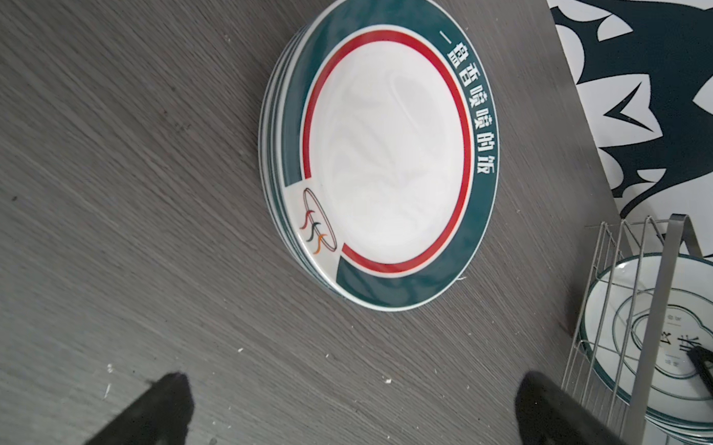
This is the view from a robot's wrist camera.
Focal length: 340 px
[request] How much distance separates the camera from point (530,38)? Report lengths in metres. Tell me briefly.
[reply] About 0.40 metres from the camera.
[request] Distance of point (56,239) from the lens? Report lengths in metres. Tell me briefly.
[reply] Roughly 0.16 metres.
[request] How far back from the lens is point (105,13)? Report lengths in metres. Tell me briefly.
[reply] About 0.16 metres from the camera.
